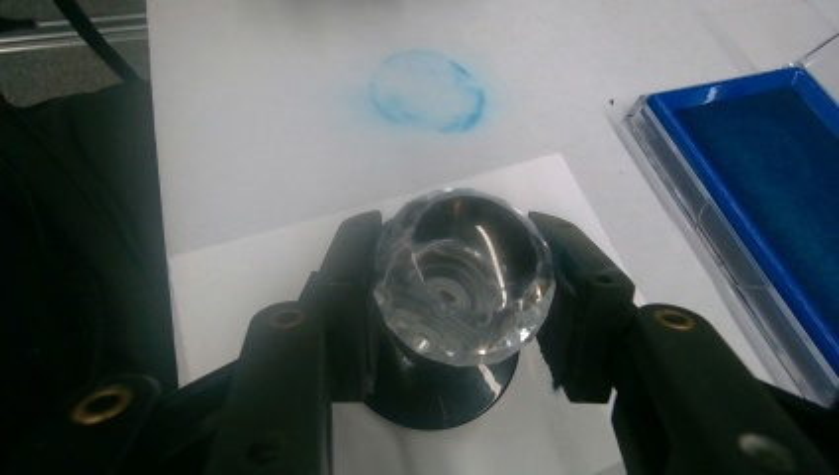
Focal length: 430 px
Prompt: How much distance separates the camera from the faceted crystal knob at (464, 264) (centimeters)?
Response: 8.8

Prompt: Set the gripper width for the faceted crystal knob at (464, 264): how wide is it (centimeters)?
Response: 3.5

